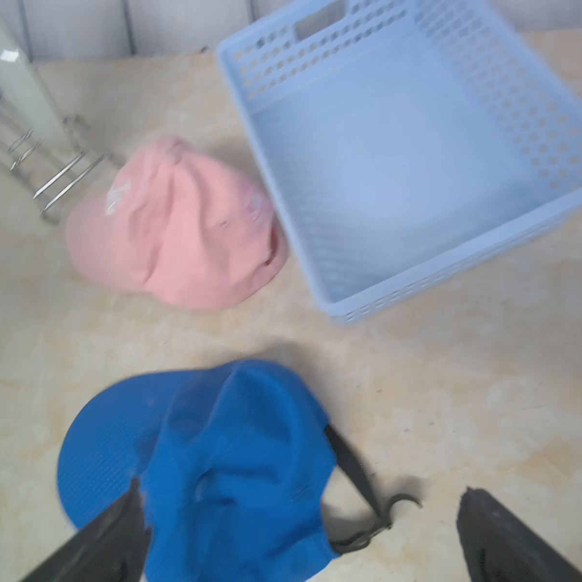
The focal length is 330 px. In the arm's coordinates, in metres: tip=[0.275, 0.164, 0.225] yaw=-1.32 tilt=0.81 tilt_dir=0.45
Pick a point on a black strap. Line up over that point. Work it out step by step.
Black strap: at (347, 461)
Spot straight below the gripper: (356, 449)
Gap right in the image ≈ -0.009 m
Gap up in the image ≈ -0.009 m
Image right, in the arm's axes = (cos(yaw), sin(yaw)) = (cos(-1.32), sin(-1.32)) = (0.248, -0.969)
Image up, in the arm's axes = (-sin(yaw), cos(yaw)) = (0.969, 0.248)
Move = gap right * image right + gap up * image up = -0.009 * (0.248, -0.969) + (-0.009) * (0.969, 0.248) = (-0.011, 0.006) m
New position = tip + move = (0.275, 0.164) + (-0.011, 0.006) = (0.264, 0.170) m
Length of the move = sqrt((-0.011)^2 + 0.006^2) = 0.013 m
Lined up already (within 0.02 m)? 0.013 < 0.02, so yes
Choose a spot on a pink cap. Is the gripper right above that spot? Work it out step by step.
Pink cap: at (182, 237)
Spot straight below the gripper: (356, 449)
Gap right in the image ≈ -0.150 m
Gap up in the image ≈ 0.173 m
Image right, in the arm's axes = (cos(yaw), sin(yaw)) = (cos(-1.32), sin(-1.32)) = (0.248, -0.969)
Image up, in the arm's axes = (-sin(yaw), cos(yaw)) = (0.969, 0.248)
Move = gap right * image right + gap up * image up = -0.150 * (0.248, -0.969) + 0.173 * (0.969, 0.248) = (0.130, 0.188) m
New position = tip + move = (0.275, 0.164) + (0.130, 0.188) = (0.405, 0.352) m
Length of the move = sqrt(0.130^2 + 0.188^2) = 0.229 m
Lined up (within 0.02 m)? 0.229 >= 0.02, so no
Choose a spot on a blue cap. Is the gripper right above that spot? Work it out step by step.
Blue cap: at (217, 435)
Spot straight below the gripper: (356, 449)
Gap right in the image ≈ -0.091 m
Gap up in the image ≈ 0.012 m
Image right, in the arm's axes = (cos(yaw), sin(yaw)) = (cos(-1.32), sin(-1.32)) = (0.248, -0.969)
Image up, in the arm's axes = (-sin(yaw), cos(yaw)) = (0.969, 0.248)
Move = gap right * image right + gap up * image up = -0.091 * (0.248, -0.969) + 0.012 * (0.969, 0.248) = (-0.011, 0.091) m
New position = tip + move = (0.275, 0.164) + (-0.011, 0.091) = (0.264, 0.255) m
Length of the move = sqrt((-0.011)^2 + 0.091^2) = 0.092 m
Lined up (within 0.02 m)? 0.092 >= 0.02, so no
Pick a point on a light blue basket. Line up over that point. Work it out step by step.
Light blue basket: at (430, 150)
Spot straight below the gripper: (356, 449)
Gap right in the image ≈ 0.093 m
Gap up in the image ≈ 0.285 m
Image right, in the arm's axes = (cos(yaw), sin(yaw)) = (cos(-1.32), sin(-1.32)) = (0.248, -0.969)
Image up, in the arm's axes = (-sin(yaw), cos(yaw)) = (0.969, 0.248)
Move = gap right * image right + gap up * image up = 0.093 * (0.248, -0.969) + 0.285 * (0.969, 0.248) = (0.299, -0.019) m
New position = tip + move = (0.275, 0.164) + (0.299, -0.019) = (0.574, 0.145) m
Length of the move = sqrt(0.299^2 + (-0.019)^2) = 0.300 m
Lined up already (within 0.02 m)? 0.300 >= 0.02, so no
